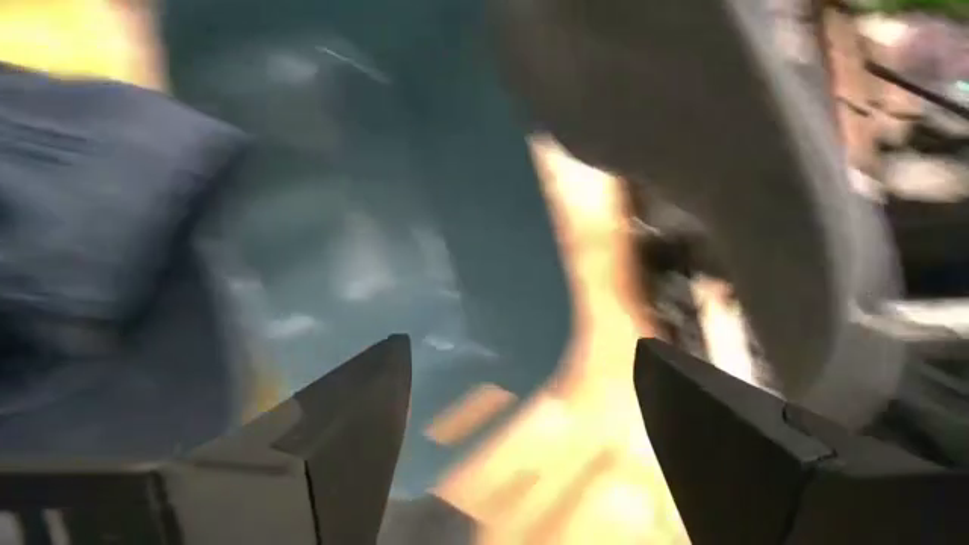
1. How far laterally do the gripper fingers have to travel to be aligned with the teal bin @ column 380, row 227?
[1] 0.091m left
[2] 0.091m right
[1]
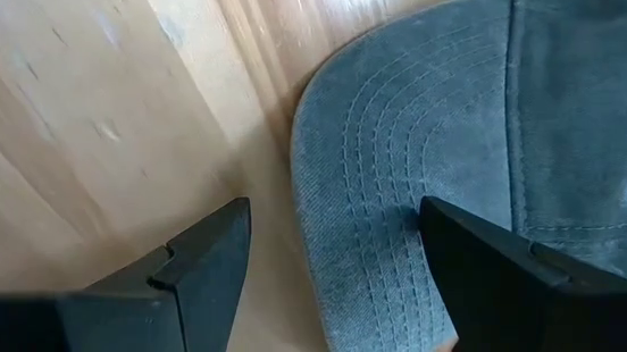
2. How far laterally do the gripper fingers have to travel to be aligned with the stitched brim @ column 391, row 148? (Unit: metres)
0.017m right
